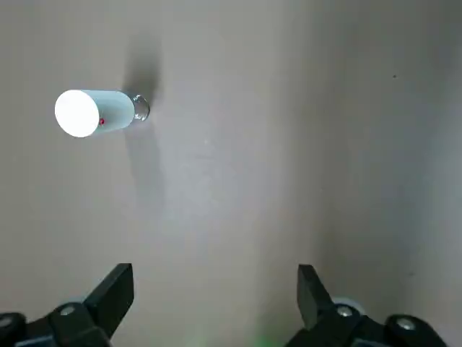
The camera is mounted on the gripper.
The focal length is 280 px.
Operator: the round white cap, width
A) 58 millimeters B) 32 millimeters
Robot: A
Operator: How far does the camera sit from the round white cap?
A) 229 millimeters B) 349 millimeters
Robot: B
